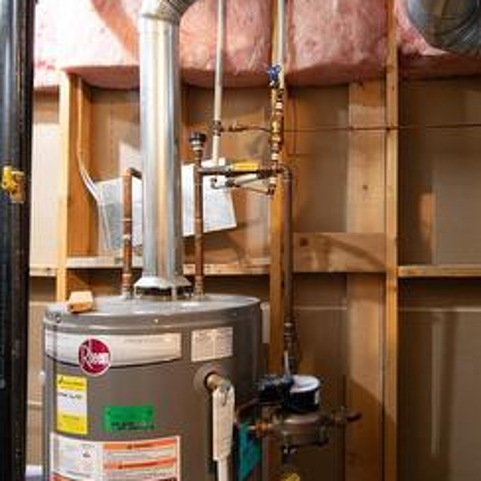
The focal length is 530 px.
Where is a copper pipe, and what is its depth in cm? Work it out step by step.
Pixel: (288, 276)
Edge pixels: (284, 164), (290, 373)
Size in pixels = √((290 − 284)² + (373 − 164)²) = 209 px
Physical size ≈ 55.9 cm
Distance from the camera = focal length × physical size ÷ size in pixels = 530 × 55.9 ÷ 209 = 141.8 cm
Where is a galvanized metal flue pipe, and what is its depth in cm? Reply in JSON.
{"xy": [168, 87], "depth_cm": 116.3}
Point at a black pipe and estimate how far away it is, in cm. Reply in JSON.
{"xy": [14, 255], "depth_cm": 124.6}
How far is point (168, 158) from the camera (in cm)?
114.9
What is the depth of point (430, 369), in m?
1.596
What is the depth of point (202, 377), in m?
0.989
